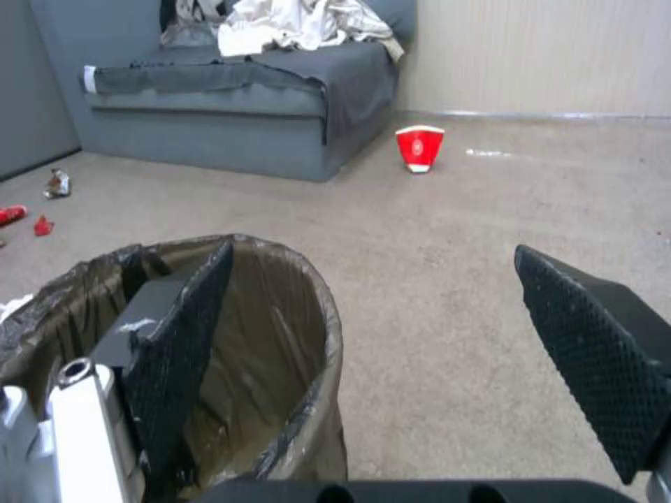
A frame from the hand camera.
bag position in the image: [280, 336]
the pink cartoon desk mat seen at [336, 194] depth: can't see any pink cartoon desk mat
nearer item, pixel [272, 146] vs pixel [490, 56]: pixel [272, 146]
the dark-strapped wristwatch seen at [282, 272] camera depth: no dark-strapped wristwatch visible
